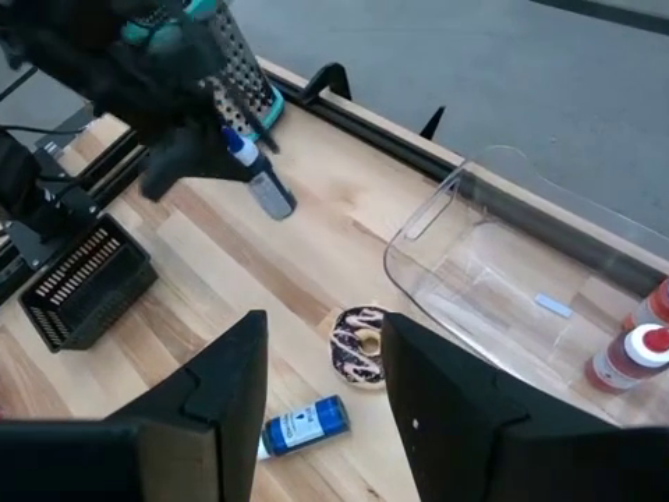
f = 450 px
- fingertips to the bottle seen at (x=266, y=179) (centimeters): 34
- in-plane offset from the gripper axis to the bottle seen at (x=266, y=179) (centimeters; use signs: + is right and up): -3, -3
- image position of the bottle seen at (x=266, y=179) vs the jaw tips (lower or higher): higher
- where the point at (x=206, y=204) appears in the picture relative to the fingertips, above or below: above
